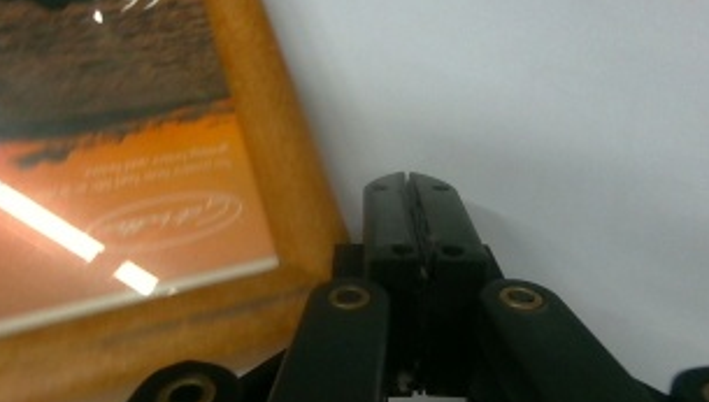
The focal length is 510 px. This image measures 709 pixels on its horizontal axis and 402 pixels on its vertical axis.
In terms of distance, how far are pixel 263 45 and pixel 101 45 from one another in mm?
40

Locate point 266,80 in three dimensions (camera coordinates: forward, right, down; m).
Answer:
(0.118, -0.021, -0.028)

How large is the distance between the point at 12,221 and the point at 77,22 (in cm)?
5.7

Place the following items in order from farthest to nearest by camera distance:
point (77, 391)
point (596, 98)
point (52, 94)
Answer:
point (596, 98), point (52, 94), point (77, 391)

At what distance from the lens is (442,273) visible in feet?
0.247

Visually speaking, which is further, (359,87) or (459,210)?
(359,87)

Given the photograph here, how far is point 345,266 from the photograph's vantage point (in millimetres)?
87

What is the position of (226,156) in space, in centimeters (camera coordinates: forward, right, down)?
(11.2, -2.8, -1.0)

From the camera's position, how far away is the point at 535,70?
0.141 metres

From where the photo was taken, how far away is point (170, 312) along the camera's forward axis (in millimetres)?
92

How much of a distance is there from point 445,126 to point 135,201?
7.8 cm

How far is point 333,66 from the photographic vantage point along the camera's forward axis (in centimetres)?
14.6

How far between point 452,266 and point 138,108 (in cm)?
8.2

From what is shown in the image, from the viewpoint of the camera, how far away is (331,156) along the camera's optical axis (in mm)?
133

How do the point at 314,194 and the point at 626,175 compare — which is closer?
the point at 314,194

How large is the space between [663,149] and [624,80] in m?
0.023

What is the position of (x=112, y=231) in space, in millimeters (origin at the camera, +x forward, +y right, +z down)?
(99, -47, 6)

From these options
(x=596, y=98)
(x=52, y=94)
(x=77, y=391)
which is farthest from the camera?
(x=596, y=98)

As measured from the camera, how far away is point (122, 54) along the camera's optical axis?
12.2 cm

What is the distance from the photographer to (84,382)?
85mm

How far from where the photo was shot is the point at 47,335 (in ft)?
0.290

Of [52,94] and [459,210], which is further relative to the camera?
[52,94]

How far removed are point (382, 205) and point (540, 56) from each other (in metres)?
0.082
